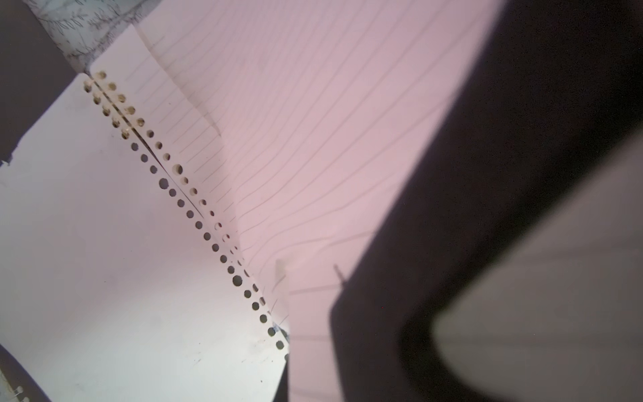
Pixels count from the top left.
From where the picture was taken, the point at 112,368 is about 17.4 centimeters away.
Straight-line distance, the point at 200,94 to the point at 188,110: 1.3 centimeters.
The camera's distance to the point at 96,293 comes out to 17.1 centimeters.
The point at 200,94 has a depth from the camera of 14.8 centimeters.
Taking depth into account, the point at 74,291 and the point at 112,368 are 6.3 centimeters apart.
